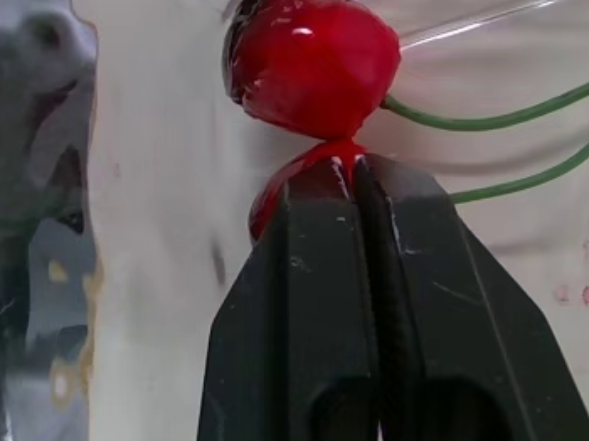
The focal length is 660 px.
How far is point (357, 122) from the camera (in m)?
0.107
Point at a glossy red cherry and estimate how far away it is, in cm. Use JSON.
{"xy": [312, 59], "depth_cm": 10.1}
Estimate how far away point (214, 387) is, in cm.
6.0
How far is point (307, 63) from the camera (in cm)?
10.1
